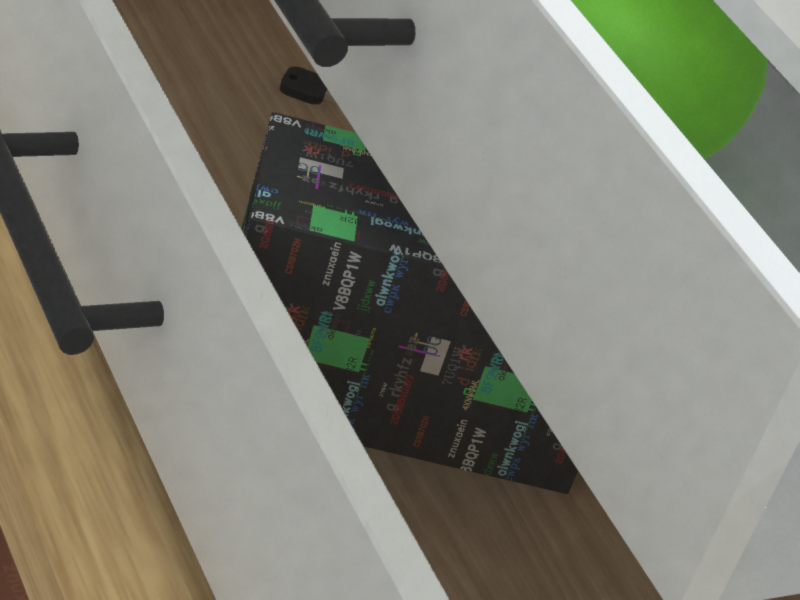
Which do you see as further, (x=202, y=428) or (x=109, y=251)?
(x=109, y=251)

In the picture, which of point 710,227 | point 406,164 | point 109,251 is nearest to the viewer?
point 710,227

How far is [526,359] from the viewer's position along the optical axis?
55.1 centimetres

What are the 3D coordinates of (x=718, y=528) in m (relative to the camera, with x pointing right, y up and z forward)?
(0.075, -0.054, 0.480)

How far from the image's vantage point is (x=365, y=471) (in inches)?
20.88

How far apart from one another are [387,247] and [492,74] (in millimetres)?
89

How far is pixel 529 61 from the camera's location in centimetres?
54.0

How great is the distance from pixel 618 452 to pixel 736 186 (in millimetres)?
177

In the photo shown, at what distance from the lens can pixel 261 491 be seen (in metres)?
0.571

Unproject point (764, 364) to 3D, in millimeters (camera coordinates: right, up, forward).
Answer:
(83, -15, 460)

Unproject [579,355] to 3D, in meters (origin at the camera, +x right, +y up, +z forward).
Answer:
(0.047, -0.014, 0.528)

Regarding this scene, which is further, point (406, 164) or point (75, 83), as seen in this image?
point (75, 83)

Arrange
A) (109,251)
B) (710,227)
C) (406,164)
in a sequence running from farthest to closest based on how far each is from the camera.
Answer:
(109,251)
(406,164)
(710,227)

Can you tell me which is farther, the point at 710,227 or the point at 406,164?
the point at 406,164

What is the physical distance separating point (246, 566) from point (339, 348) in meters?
0.094

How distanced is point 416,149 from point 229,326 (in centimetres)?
7.6

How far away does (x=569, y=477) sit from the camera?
678mm

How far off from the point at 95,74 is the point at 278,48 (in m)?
0.202

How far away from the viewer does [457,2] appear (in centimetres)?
57.2

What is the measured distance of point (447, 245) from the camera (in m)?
0.586

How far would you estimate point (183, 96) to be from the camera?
814 mm

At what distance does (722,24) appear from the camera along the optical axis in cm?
61.1

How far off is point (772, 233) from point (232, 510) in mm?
195
